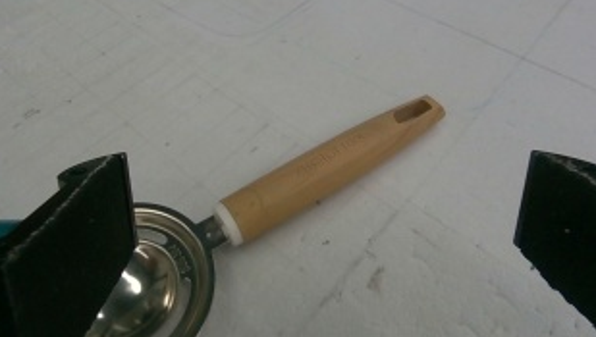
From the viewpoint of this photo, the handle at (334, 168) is 7.2 in away.
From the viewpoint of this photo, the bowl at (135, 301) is 5.9 in away.
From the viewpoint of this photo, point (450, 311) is 6.3 in away.
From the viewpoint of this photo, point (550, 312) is 6.3 in away.
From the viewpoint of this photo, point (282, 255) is 6.8 in away.
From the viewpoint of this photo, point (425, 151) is 8.0 in away.
